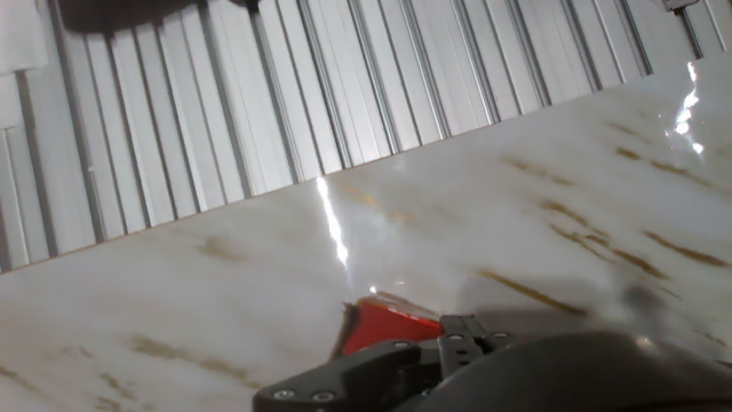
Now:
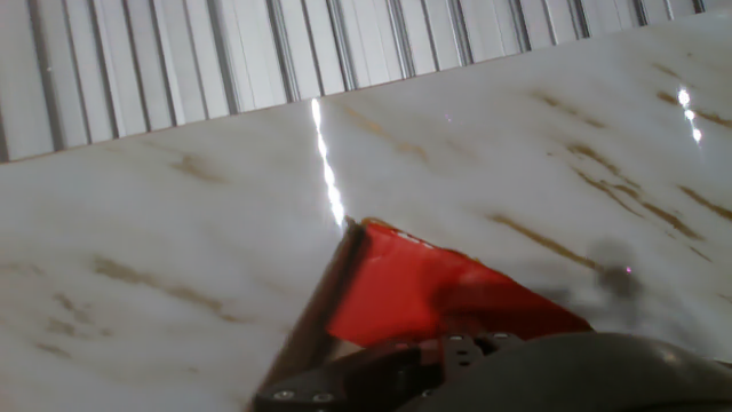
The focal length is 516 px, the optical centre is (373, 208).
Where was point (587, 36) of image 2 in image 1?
[550, 104]
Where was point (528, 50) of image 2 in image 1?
[499, 121]
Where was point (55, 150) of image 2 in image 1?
[97, 242]
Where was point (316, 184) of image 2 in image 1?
[324, 255]
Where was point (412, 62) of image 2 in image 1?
[399, 140]
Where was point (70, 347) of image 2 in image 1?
out of view
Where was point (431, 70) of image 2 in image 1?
[416, 145]
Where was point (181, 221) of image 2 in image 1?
[209, 295]
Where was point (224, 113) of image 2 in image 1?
[240, 198]
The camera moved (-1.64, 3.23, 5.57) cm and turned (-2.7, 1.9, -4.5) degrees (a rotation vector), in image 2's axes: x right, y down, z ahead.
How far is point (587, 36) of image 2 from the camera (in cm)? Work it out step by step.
Same point in image 1: (550, 104)
Lens distortion: small
Corrected for the turn = (550, 104) rotated by (2.7, -1.9, 4.5) degrees = (541, 93)
Parallax in y = 93 − 36 = 57 px
Pixels from centre = 93 − 208 = -115 px
Depth = (focal length × move down − pixels from centre × move ahead) / parallax = (516 × 3.23 − (-115) × 5.57) / 57 = (1666.68 − (-640.55)) / 57 = 2307.23 / 57 = 40.5 cm
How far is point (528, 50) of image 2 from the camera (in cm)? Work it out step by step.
Same point in image 1: (499, 121)
Lens distortion: small
Corrected for the turn = (499, 121) rotated by (2.7, -1.9, 4.5) degrees = (489, 106)
Parallax in y = 106 − 50 = 56 px
Pixels from centre = 106 − 208 = -102 px
Depth = (focal length × move down − pixels from centre × move ahead) / parallax = (516 × 3.23 − (-102) × 5.57) / 56 = (1666.68 − (-568.14)) / 56 = 2234.82 / 56 = 39.9 cm
